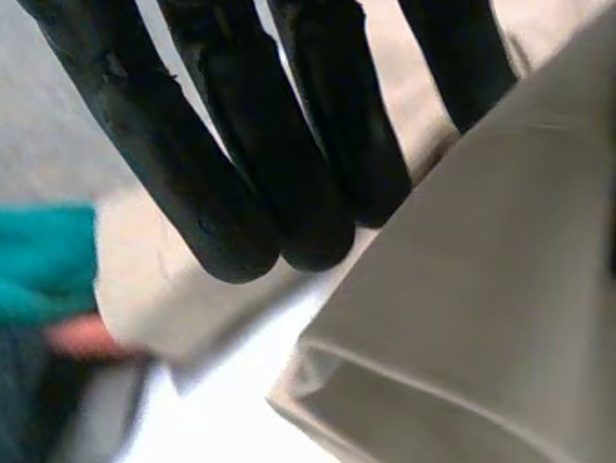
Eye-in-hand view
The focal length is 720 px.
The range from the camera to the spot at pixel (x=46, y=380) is 12.7 in.
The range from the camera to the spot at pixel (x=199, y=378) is 12.2 in.
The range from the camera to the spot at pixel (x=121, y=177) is 24.5 in.
